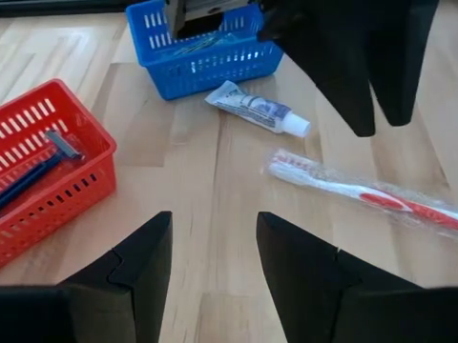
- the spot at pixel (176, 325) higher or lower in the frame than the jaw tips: Lower
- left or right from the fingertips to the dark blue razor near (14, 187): Left
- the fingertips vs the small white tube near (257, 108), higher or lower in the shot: Lower
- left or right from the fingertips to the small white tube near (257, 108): Right
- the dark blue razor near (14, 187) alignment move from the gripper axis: Left: 16.3 cm, down: 4.7 cm
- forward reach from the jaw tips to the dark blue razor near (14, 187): 15.2 cm
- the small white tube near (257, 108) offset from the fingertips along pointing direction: 18.7 cm
